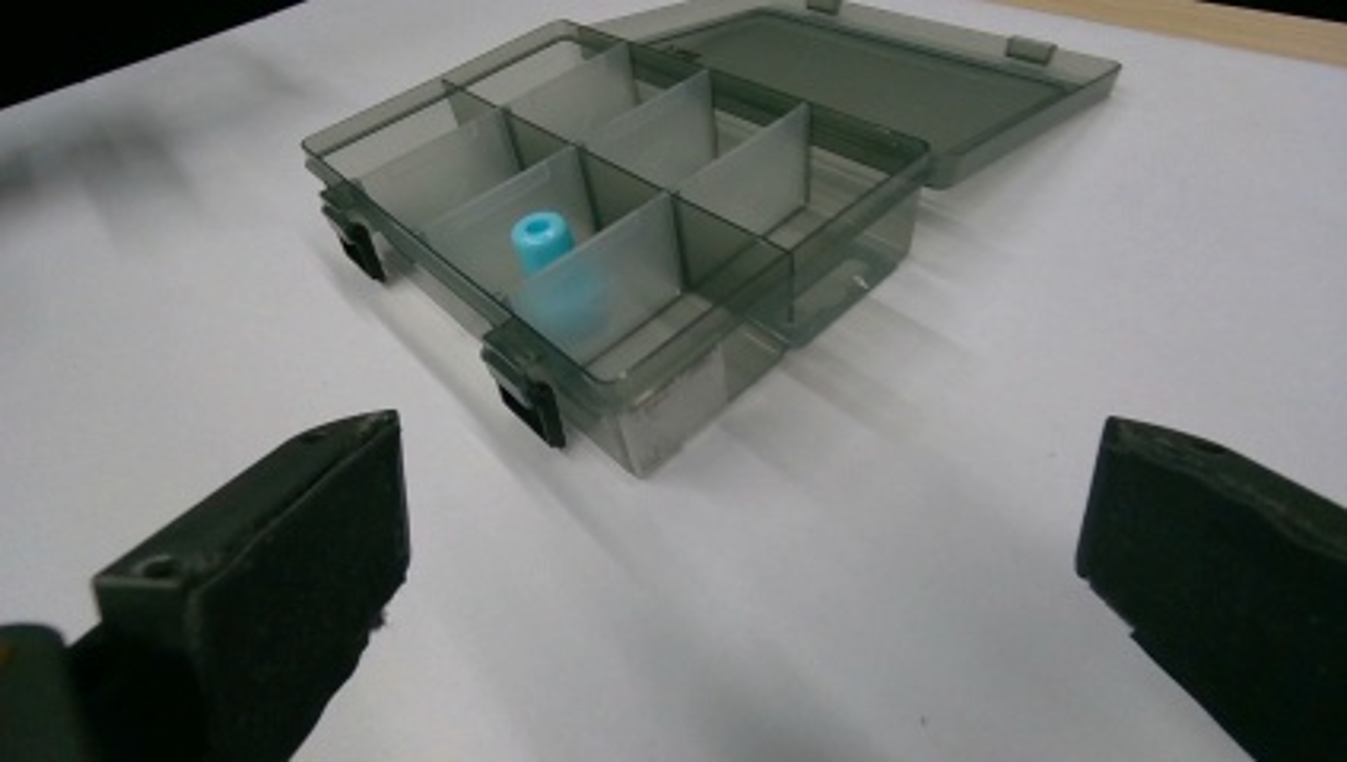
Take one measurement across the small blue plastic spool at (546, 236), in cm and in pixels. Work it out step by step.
Physical size ≈ 1.5 cm
Endpoints: (520, 250), (566, 227)
Apparent size = √((566 − 520)² + (250 − 227)²) = 51 px
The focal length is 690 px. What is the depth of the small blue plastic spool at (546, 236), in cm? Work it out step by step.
Depth = focal length × physical size / apparent size = 690 × 1.5 / 51 = 20.3 cm
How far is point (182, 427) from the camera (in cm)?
23.3
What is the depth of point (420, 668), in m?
0.164
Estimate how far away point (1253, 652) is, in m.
0.068
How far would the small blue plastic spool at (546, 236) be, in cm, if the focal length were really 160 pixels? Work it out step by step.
Depth = focal length × physical size / apparent size = 160 × 1.5 / 51 = 4.7 cm
